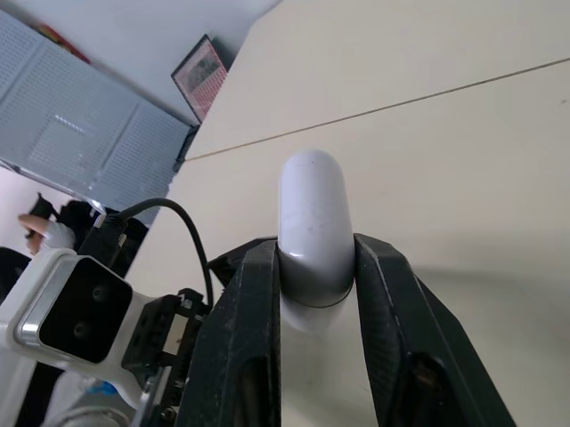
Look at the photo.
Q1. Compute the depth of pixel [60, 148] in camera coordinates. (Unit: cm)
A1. 121.1 cm

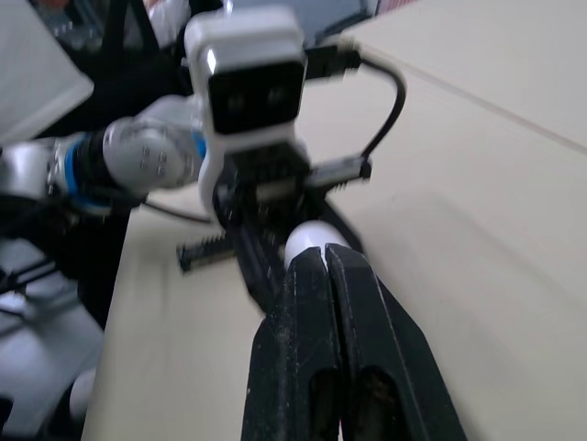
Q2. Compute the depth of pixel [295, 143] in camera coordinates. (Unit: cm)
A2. 18.2 cm

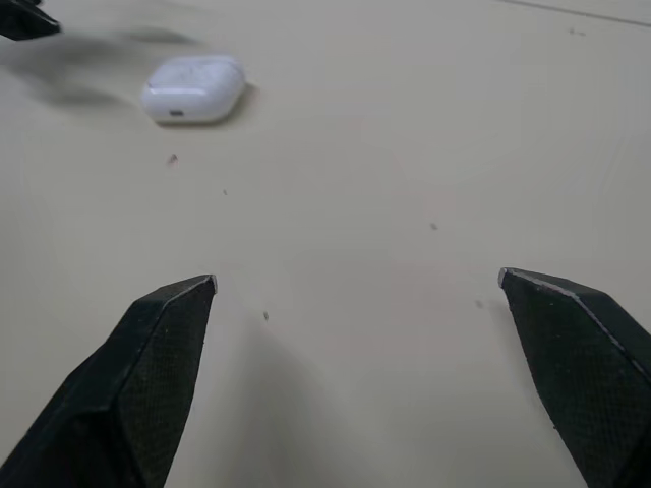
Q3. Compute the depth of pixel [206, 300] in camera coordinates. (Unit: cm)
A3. 9.8 cm

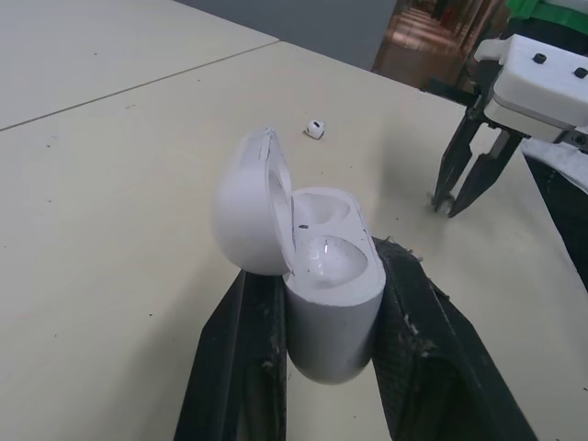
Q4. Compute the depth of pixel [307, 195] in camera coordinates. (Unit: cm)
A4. 9.8 cm

